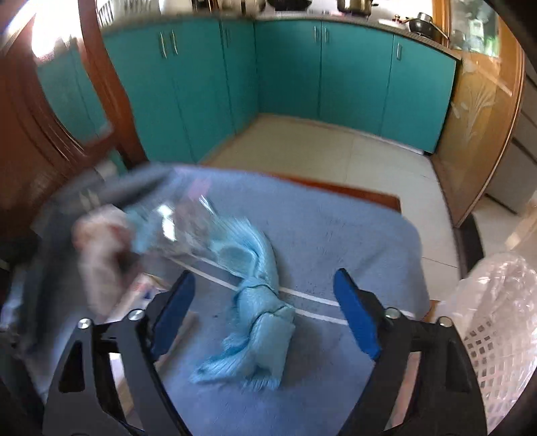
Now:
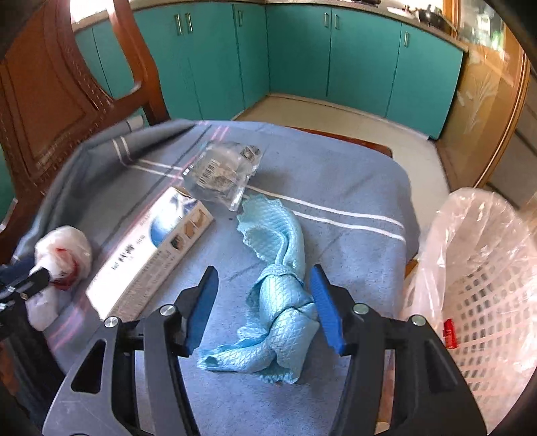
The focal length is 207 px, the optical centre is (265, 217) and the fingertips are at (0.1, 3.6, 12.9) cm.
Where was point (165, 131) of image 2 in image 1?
[138, 184]
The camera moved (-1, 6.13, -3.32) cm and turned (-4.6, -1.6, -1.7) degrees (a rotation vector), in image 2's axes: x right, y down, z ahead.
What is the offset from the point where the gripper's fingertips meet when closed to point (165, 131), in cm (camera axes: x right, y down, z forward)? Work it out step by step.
Match in image 1: (138, 184)
Lens distortion: too large to triangulate
Depth by eye ~ 27.0 cm
Right of the camera ~ -15.2 cm
Down from the camera ~ -13.3 cm
Offset = (right, down, depth) - fingertips = (-15.2, -13.3, 27.0) - (0.1, 3.6, 12.9) = (-15.3, -16.9, 14.1) cm
Between the fingers? no
